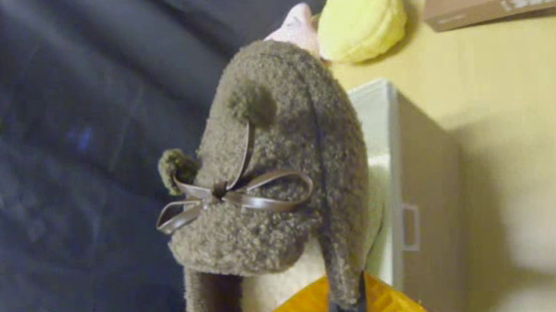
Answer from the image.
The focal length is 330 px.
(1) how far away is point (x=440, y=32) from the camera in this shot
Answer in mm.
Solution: 448mm
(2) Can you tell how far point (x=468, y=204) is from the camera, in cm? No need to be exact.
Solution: 33cm
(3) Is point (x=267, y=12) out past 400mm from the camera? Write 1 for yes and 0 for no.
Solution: 1
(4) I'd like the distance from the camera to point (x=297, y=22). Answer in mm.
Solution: 694mm
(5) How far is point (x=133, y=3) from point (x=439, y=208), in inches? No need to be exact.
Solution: 41in
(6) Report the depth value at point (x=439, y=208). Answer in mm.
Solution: 272mm
